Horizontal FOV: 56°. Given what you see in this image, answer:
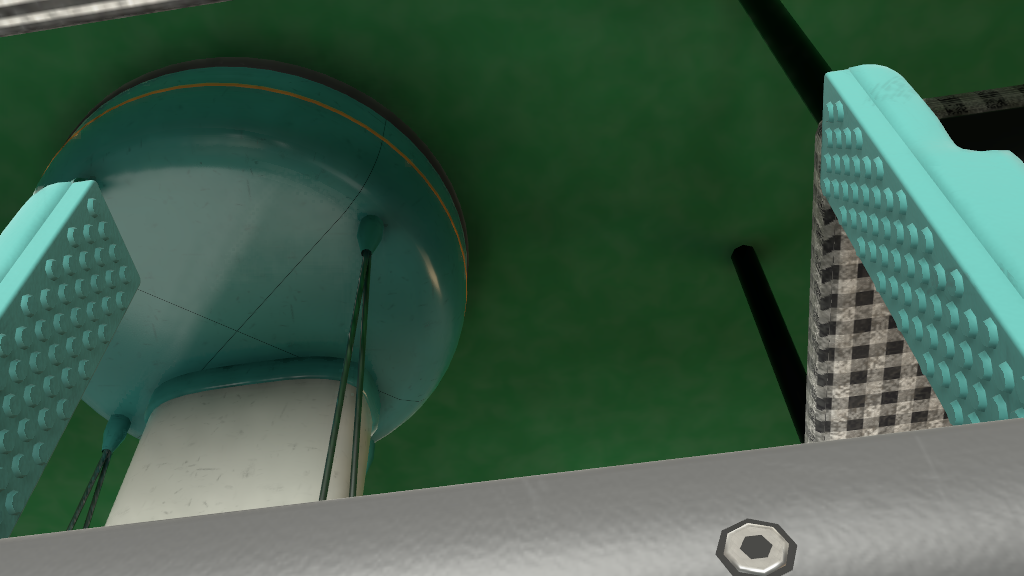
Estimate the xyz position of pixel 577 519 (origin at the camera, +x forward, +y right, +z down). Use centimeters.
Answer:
(6.3, 0.4, 1.5)

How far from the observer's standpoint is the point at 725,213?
4.333 ft

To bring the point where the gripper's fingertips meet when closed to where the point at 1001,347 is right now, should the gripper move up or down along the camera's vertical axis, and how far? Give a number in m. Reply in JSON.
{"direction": "down", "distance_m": 0.022}

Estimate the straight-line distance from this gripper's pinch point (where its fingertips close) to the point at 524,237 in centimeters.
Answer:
118.5

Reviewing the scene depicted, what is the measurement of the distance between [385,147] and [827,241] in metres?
0.544

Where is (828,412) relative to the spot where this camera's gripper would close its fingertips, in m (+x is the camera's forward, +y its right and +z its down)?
(0.723, 0.294, 0.129)

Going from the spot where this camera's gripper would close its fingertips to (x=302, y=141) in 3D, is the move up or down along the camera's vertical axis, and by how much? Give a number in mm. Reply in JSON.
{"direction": "up", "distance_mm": 143}

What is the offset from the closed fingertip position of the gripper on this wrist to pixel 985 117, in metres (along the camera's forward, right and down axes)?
(0.526, 0.340, -0.103)

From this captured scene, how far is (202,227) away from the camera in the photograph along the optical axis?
1.082m

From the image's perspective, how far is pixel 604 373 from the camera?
4.858 ft

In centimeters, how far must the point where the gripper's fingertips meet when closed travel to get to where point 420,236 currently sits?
97.4

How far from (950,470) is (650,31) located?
1162 millimetres

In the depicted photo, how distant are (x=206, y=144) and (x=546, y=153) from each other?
43.6cm

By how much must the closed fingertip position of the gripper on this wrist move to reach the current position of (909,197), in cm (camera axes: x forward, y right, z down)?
(-3.9, 5.4, 0.6)

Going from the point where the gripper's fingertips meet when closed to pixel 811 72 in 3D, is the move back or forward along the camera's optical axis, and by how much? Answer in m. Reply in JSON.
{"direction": "forward", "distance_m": 0.704}

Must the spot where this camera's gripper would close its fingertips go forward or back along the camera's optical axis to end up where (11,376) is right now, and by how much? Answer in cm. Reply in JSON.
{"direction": "back", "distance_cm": 3.0}

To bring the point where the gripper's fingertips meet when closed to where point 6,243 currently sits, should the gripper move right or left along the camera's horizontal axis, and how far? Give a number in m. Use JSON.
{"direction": "left", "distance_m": 0.063}

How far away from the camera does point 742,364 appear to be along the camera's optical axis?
1477 mm

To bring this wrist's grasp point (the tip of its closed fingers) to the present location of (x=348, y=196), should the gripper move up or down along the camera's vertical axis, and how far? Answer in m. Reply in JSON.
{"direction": "up", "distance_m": 0.085}

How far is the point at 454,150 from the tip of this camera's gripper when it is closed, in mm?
1118
